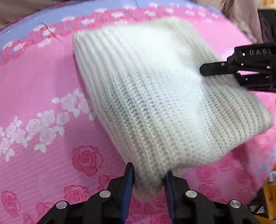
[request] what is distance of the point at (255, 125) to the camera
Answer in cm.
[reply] 15.2 cm
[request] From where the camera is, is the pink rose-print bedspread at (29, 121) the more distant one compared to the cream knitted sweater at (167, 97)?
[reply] yes
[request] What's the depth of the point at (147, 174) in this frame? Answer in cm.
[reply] 10.8 cm
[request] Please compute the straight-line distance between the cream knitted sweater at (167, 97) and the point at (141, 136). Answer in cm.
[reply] 4.8 cm
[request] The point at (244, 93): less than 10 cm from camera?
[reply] no
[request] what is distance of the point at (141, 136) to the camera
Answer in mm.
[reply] 121 mm
